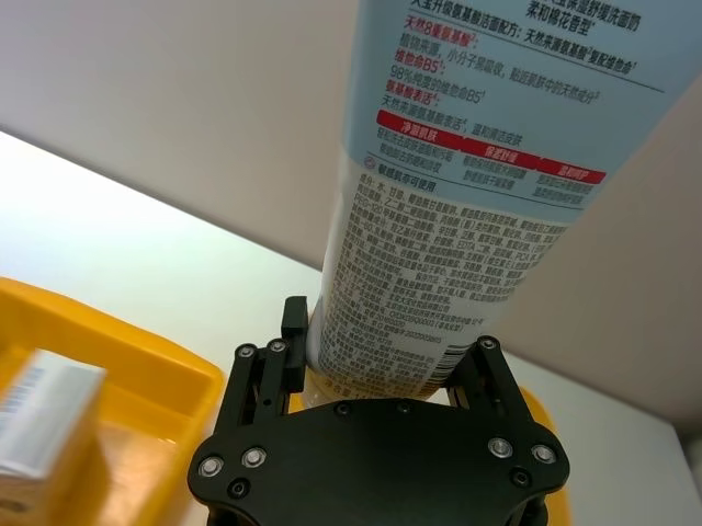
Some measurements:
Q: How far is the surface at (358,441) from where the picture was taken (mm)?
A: Around 113 mm.
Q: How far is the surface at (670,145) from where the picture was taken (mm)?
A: Around 299 mm.
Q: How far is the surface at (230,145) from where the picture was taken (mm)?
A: Around 415 mm.
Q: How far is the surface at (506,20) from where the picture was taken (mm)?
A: Around 69 mm.
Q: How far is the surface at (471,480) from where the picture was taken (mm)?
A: Around 102 mm.
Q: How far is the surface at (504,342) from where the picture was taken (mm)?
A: Around 450 mm.
